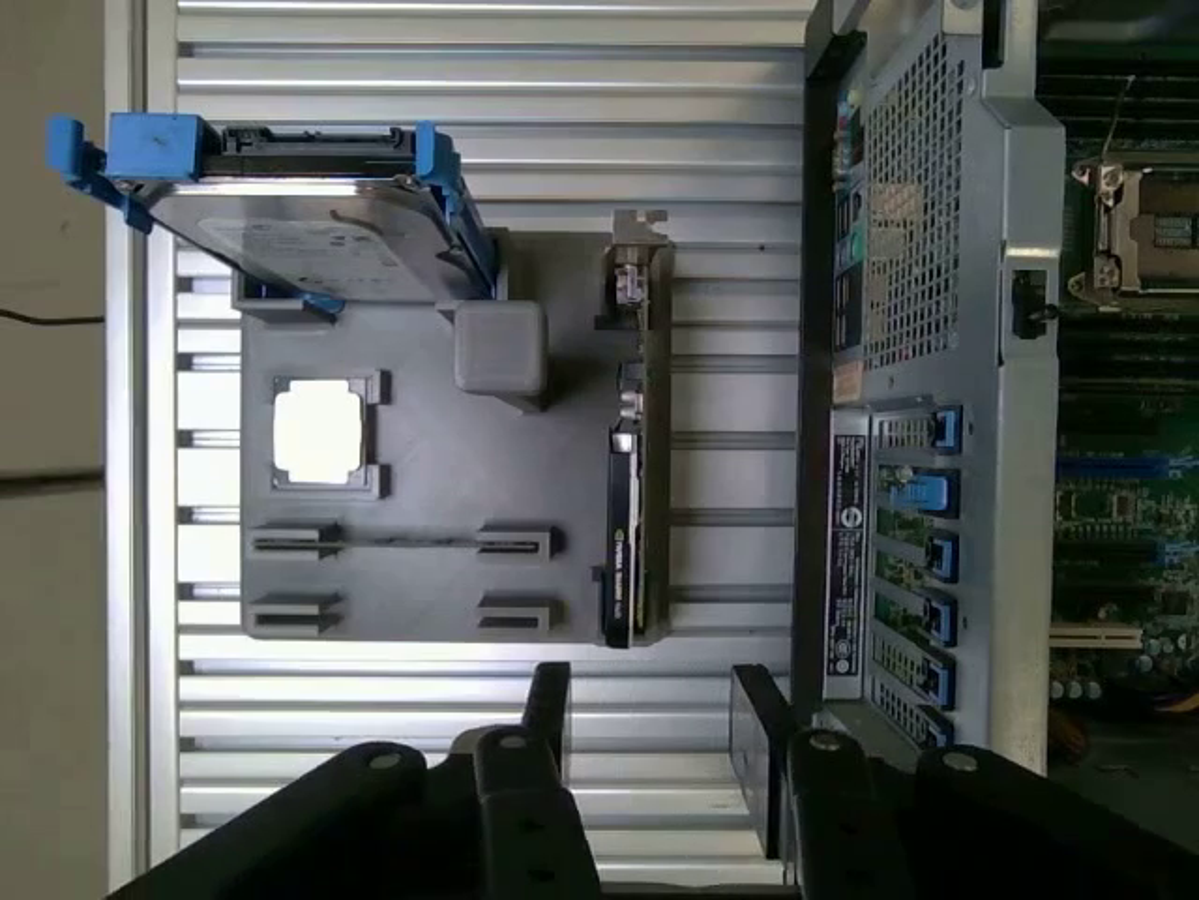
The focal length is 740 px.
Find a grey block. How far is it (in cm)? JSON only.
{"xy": [503, 351], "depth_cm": 23.4}
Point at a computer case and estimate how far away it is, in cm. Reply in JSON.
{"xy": [881, 377], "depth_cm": 29.6}
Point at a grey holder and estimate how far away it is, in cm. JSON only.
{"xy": [431, 469], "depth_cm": 37.3}
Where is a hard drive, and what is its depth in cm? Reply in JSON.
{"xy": [281, 216], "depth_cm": 24.5}
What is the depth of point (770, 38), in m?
0.38
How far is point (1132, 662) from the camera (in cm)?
35.4
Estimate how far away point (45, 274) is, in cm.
121.2
